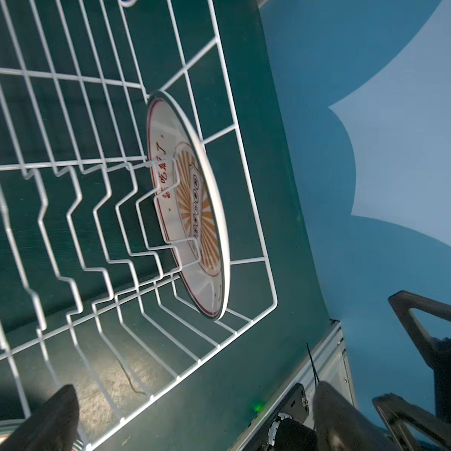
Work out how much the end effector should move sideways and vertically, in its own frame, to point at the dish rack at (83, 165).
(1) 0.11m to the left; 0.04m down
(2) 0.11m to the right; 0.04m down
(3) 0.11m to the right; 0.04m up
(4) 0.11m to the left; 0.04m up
4
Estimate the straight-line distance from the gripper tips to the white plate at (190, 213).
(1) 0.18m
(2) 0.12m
1
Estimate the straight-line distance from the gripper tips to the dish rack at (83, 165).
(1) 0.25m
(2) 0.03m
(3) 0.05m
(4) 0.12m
1
